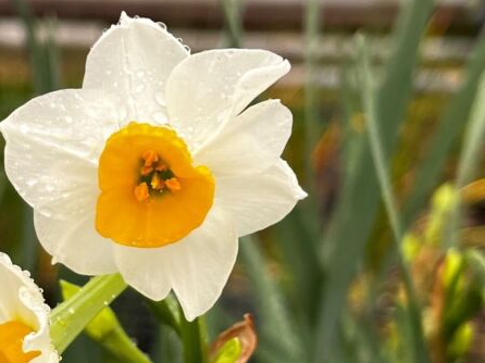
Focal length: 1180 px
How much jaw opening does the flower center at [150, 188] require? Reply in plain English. The real width of the flower center at [150, 188] is roughly 1.5 cm.
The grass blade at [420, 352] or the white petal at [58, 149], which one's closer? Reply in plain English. Measured from the camera, the closer of the white petal at [58, 149] and the grass blade at [420, 352] is the white petal.
